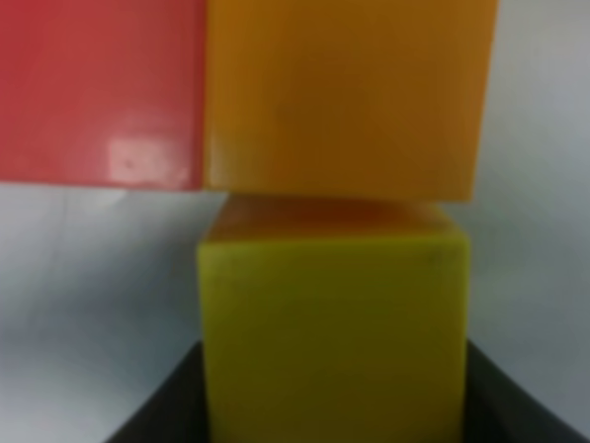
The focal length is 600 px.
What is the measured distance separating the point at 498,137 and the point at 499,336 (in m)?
0.045

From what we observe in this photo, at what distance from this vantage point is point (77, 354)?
0.133 meters

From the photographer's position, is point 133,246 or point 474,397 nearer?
point 474,397

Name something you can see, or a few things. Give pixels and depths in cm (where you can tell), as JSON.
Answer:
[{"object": "orange cube", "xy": [351, 82]}, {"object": "red cube", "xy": [94, 76]}, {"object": "yellow cube", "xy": [332, 325], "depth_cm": 10.1}]

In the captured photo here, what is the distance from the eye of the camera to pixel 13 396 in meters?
0.134

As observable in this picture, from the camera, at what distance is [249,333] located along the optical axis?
0.101 meters

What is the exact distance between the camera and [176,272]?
0.130 metres

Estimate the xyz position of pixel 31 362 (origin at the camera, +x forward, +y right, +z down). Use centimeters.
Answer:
(13.2, -5.7, 3.0)

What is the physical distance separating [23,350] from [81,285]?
0.76 inches

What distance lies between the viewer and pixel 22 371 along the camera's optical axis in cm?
13.3

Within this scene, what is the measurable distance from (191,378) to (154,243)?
0.032 metres

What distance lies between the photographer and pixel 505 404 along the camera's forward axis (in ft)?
0.343

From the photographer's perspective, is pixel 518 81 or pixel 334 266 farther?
pixel 518 81

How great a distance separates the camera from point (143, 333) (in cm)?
13.3

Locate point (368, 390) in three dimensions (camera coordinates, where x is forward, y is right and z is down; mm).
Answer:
(104, 13, 29)

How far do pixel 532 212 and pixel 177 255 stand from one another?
7.8cm

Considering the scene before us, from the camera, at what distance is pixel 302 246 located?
97 millimetres
